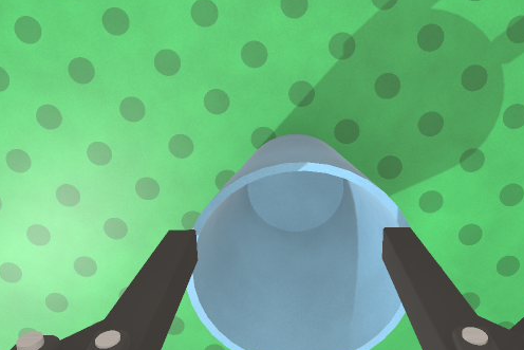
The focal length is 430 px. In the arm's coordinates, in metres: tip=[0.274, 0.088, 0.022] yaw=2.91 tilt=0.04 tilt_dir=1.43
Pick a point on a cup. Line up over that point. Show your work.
Cup: at (296, 258)
Going straight down, the gripper lands at: (287, 159)
Offset right in the picture ≈ 0.004 m
Offset up in the picture ≈ -0.045 m
Picture right, in the arm's axes = (cos(yaw), sin(yaw)) = (cos(2.91), sin(2.91)) = (-0.973, 0.230)
Picture up, in the arm's axes = (-sin(yaw), cos(yaw)) = (-0.230, -0.973)
Move = offset right × picture right + offset up × picture up = 0.004 × (-0.973, 0.230) + (-0.045) × (-0.230, -0.973) = (0.006, 0.045) m
New position = tip + move = (0.274, 0.088) + (0.006, 0.045) = (0.280, 0.133) m
Length of the move = √(0.006² + 0.045²) = 0.045 m
Lined up before moving (within 0.02 m)? 0.045 ≥ 0.02, so no
